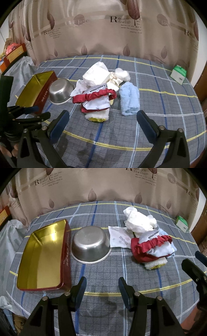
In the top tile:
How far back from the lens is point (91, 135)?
7.2 inches
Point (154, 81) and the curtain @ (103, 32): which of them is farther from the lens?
the curtain @ (103, 32)
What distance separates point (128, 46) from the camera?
16.6 inches
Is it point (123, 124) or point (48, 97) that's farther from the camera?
point (48, 97)
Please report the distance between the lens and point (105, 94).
7.3 inches
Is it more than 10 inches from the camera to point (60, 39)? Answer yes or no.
yes
